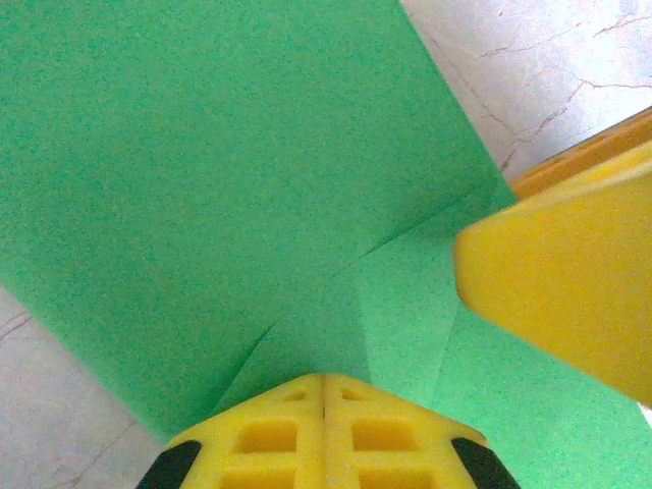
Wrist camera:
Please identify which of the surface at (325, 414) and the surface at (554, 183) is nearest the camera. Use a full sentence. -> In the depth comparison of the surface at (325, 414) and the surface at (554, 183), the closer one is the surface at (325, 414).
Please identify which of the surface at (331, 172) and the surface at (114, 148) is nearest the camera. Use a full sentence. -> In the depth comparison of the surface at (331, 172) and the surface at (114, 148), the closer one is the surface at (114, 148).
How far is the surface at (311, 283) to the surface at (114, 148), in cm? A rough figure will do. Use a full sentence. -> The straight-line distance between the surface at (311, 283) and the surface at (114, 148) is 5 centimetres.
